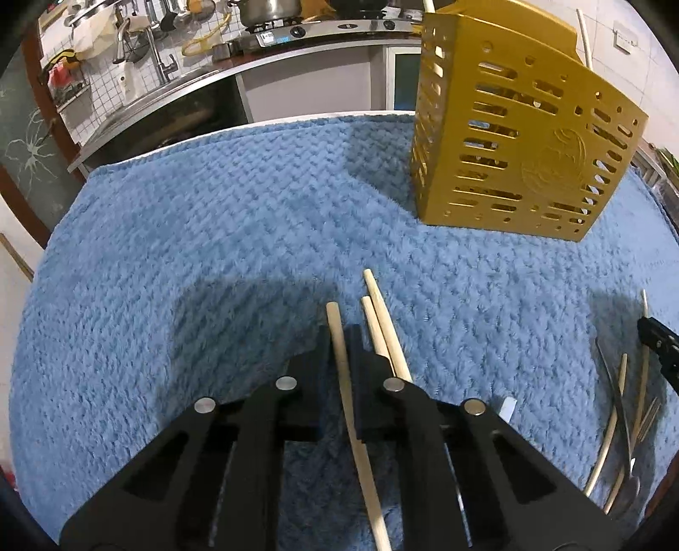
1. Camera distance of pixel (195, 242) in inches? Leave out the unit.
6.5
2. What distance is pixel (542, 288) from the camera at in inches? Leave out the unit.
5.1
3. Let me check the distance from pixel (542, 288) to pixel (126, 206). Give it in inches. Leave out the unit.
14.5
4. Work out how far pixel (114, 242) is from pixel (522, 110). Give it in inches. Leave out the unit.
12.3
